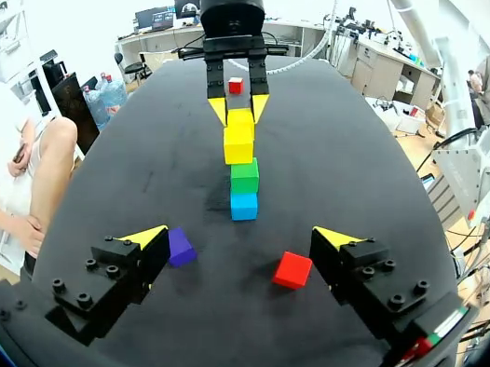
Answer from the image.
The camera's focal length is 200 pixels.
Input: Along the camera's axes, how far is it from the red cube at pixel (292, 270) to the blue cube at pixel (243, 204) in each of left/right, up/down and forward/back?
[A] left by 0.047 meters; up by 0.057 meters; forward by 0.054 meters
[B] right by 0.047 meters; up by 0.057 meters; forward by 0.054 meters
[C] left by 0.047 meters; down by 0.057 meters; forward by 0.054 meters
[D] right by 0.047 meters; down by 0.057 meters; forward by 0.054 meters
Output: [A] left by 0.047 meters; up by 0.057 meters; forward by 0.054 meters
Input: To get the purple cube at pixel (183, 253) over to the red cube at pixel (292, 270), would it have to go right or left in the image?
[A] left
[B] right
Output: [B] right
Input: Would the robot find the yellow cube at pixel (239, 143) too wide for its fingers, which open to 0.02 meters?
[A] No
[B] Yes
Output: [B] Yes
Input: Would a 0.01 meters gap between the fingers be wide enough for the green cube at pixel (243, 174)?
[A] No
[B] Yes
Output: [A] No
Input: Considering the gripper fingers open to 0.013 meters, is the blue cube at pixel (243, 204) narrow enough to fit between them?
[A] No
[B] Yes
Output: [A] No
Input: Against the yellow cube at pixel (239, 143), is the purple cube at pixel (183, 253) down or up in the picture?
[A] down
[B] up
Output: [A] down
